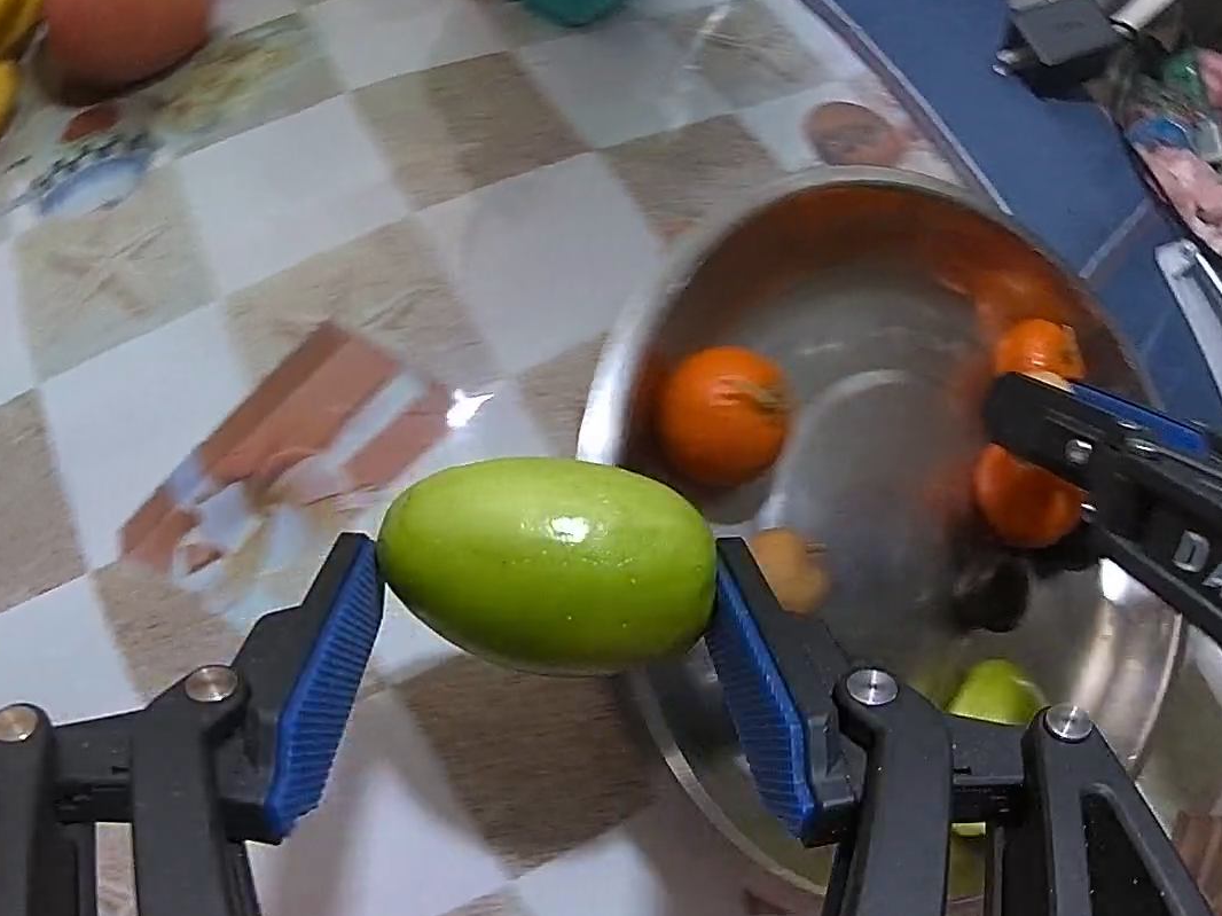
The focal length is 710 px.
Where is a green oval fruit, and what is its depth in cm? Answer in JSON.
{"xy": [547, 562], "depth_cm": 9.8}
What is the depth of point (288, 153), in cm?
22.3
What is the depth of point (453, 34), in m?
0.256
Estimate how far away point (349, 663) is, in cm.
9.4
